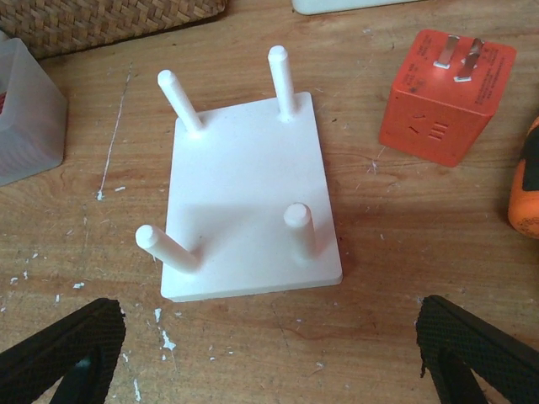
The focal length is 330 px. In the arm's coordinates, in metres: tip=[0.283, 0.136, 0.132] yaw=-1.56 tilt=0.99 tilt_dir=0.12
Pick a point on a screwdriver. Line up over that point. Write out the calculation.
Screwdriver: pixel (525, 189)
Going straight down, the gripper lands at: (306, 350)
Gap right in the image ≈ 0.134 m
Gap up in the image ≈ 0.080 m
Image right, in the arm's axes = (cos(yaw), sin(yaw)) = (cos(-1.56), sin(-1.56)) = (0.011, -1.000)
Image up, in the arm's axes = (-sin(yaw), cos(yaw)) = (1.000, 0.011)
Move = gap right × image right + gap up × image up = 0.134 × (0.011, -1.000) + 0.080 × (1.000, 0.011) = (0.081, -0.133) m
Goal = tip + move = (0.283, 0.136) + (0.081, -0.133) = (0.364, 0.003) m
Distance to move = √(0.081² + (-0.133)²) = 0.156 m
Lined up before the move (within 0.02 m)? 0.156 ≥ 0.02, so no
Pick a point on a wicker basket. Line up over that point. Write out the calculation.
Wicker basket: pixel (53, 27)
Going straight down, the gripper lands at: (306, 350)
Gap right in the image ≈ -0.258 m
Gap up in the image ≈ 0.326 m
Image right, in the arm's axes = (cos(yaw), sin(yaw)) = (cos(-1.56), sin(-1.56)) = (0.011, -1.000)
Image up, in the arm's axes = (-sin(yaw), cos(yaw)) = (1.000, 0.011)
Move = gap right × image right + gap up × image up = -0.258 × (0.011, -1.000) + 0.326 × (1.000, 0.011) = (0.323, 0.262) m
Goal = tip + move = (0.283, 0.136) + (0.323, 0.262) = (0.606, 0.398) m
Distance to move = √(0.323² + 0.262²) = 0.416 m
Lined up before the move (within 0.02 m)? 0.416 ≥ 0.02, so no
